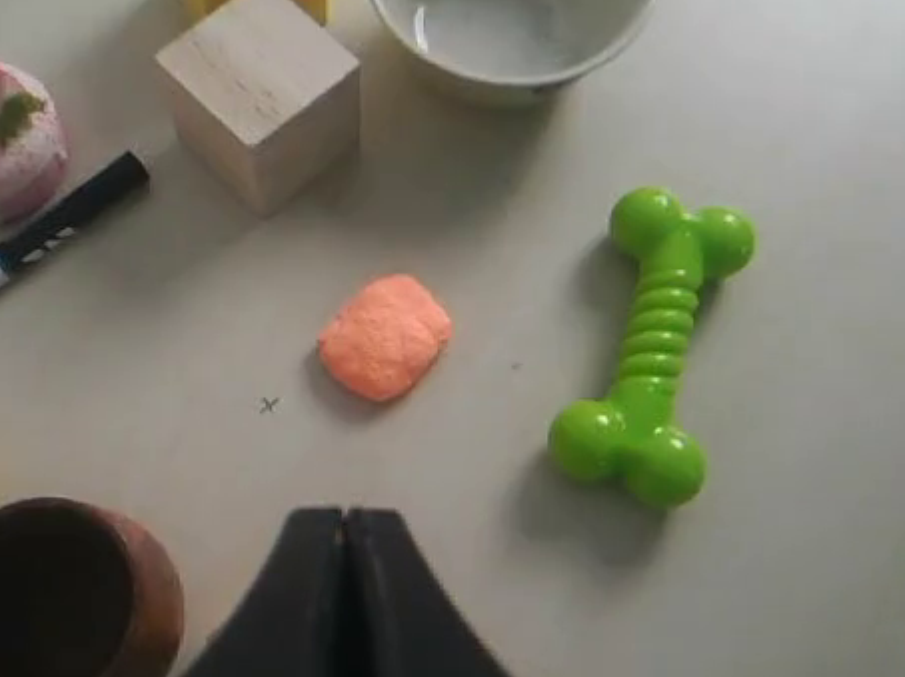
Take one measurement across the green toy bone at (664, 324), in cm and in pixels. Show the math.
Actual size ≈ 11.6 cm
Edges: (620, 477), (696, 214)
Size in pixels = √((696 − 620)² + (477 − 214)²) = 274 px
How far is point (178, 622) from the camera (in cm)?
35.5
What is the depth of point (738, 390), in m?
0.409
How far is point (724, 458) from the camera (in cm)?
39.8
